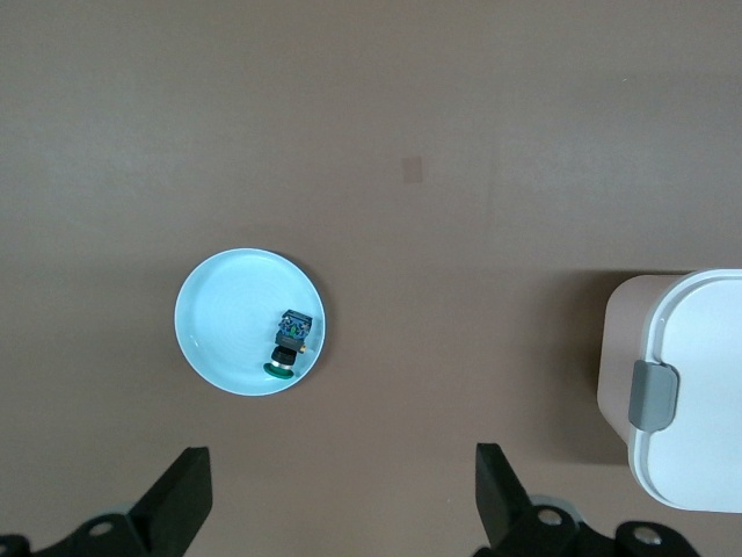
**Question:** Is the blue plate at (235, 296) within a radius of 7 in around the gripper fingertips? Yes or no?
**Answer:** no

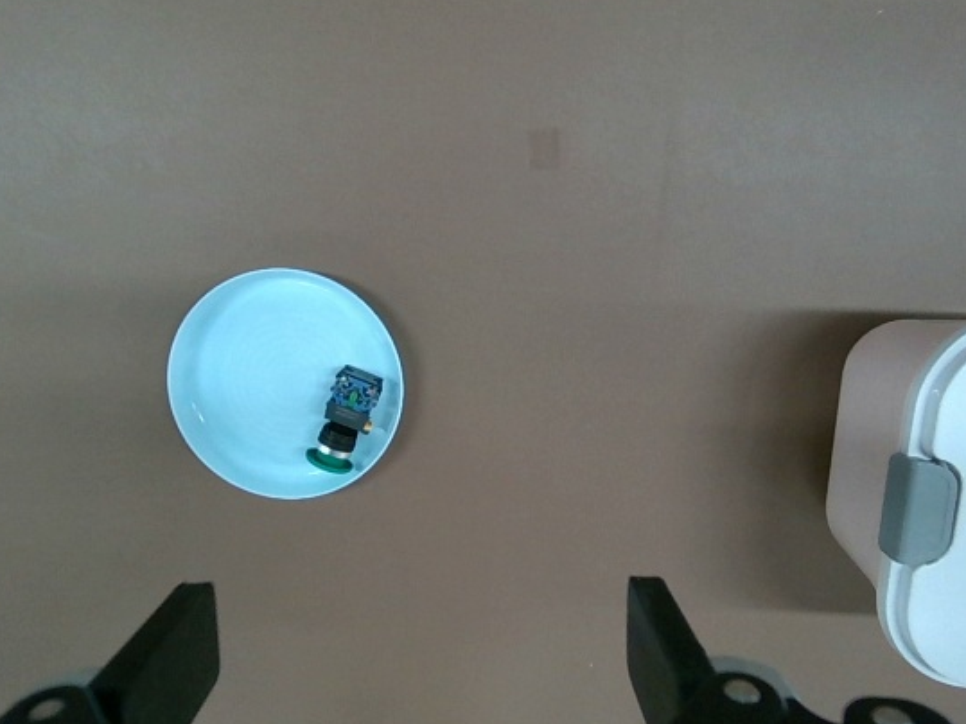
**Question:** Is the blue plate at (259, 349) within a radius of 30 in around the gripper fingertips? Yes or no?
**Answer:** yes

